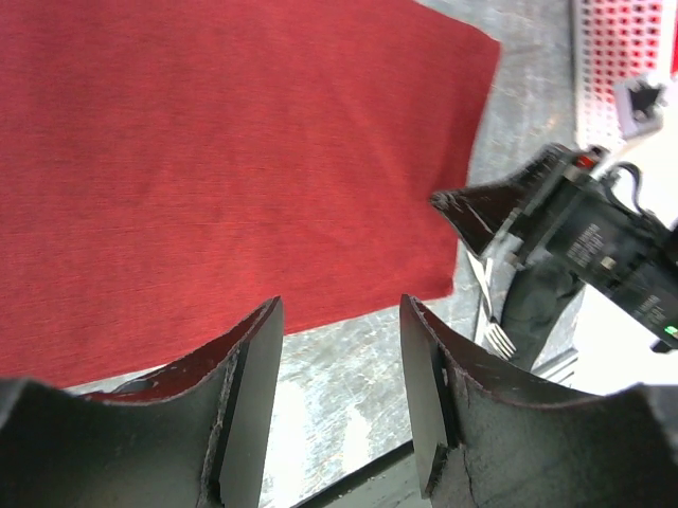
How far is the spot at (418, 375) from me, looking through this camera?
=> Maybe 11 centimeters.
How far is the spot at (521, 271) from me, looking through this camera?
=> Maybe 53 centimeters.
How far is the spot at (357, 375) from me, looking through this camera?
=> Maybe 38 centimeters.
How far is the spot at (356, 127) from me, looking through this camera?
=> Maybe 31 centimeters.
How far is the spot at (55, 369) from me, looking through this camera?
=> Maybe 22 centimeters.
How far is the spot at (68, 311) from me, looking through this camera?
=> Maybe 21 centimeters.
